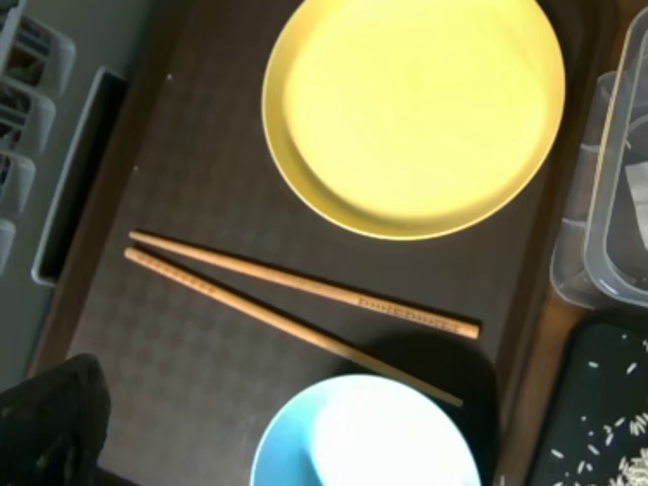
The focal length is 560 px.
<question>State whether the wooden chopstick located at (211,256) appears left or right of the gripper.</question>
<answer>In the photo, the wooden chopstick located at (211,256) is found to the left of the gripper.</answer>
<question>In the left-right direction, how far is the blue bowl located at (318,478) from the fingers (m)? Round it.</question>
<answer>The lateral move that lines the hand up with the blue bowl located at (318,478) is 0.03 m to the left.</answer>
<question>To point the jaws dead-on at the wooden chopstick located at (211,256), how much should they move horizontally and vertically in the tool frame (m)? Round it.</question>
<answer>The sideways and vertical offset from the gripper's axis to the wooden chopstick located at (211,256) is 0.11 m to the left and 0.12 m down.</answer>
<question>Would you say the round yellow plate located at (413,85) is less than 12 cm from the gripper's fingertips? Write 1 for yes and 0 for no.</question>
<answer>0</answer>
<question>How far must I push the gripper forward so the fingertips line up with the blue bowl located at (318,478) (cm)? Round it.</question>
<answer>The remaining forward travel before the fingers are even with the blue bowl located at (318,478) is 16 cm.</answer>
